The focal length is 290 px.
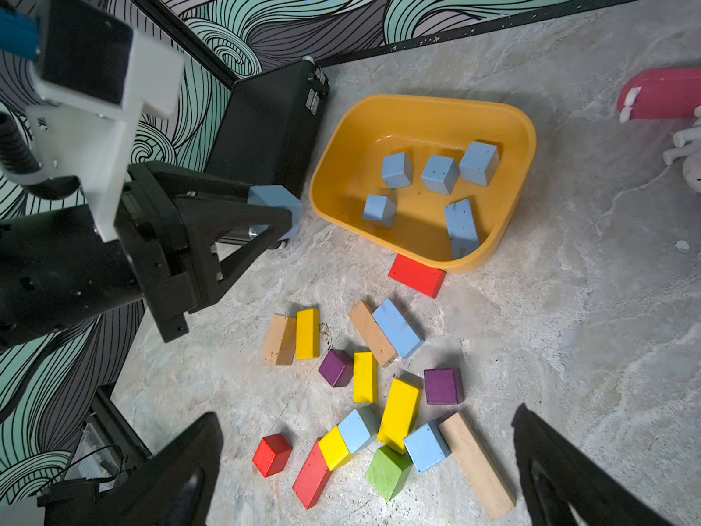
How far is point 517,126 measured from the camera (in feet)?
0.92

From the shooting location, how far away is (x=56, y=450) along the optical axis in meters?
0.63

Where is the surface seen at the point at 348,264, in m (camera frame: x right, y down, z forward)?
(-0.001, 0.001, 0.407)

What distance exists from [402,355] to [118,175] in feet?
0.91

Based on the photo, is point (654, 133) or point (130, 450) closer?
point (654, 133)

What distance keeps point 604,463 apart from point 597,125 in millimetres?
292

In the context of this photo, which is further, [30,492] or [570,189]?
[30,492]

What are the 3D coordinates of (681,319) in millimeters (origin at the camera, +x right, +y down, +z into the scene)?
(263, 42, 225)

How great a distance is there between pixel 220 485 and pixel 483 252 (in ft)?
1.47

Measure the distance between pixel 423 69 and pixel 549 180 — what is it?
248 mm

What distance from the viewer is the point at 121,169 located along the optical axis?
12.9 cm

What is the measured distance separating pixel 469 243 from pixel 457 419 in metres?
0.16

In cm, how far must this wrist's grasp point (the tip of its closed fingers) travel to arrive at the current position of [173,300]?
12.0

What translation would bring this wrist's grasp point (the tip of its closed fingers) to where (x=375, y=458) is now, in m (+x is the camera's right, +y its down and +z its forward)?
(0.021, 0.128, 0.193)

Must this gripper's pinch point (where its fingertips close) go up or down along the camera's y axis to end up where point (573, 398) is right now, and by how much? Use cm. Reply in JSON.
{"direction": "down", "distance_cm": 5.8}

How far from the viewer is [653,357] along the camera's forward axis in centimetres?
22.8

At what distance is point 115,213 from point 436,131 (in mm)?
338

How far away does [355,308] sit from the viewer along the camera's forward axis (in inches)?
14.42

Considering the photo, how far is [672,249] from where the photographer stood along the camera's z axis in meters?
0.24

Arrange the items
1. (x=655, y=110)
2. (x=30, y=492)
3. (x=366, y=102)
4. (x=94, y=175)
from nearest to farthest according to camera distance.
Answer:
(x=94, y=175)
(x=655, y=110)
(x=366, y=102)
(x=30, y=492)

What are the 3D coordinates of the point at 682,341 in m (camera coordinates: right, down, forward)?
(0.260, 0.057, 0.222)

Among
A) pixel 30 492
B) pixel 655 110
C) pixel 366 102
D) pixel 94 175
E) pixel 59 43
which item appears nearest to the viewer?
pixel 59 43

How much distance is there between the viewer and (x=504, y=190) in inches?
12.52

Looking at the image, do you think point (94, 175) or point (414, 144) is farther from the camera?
point (414, 144)

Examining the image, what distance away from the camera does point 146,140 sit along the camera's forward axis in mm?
657

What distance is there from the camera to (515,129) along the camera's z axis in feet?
0.94

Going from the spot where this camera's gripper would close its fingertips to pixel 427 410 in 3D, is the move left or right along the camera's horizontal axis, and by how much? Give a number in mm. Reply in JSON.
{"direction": "right", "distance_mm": 76}
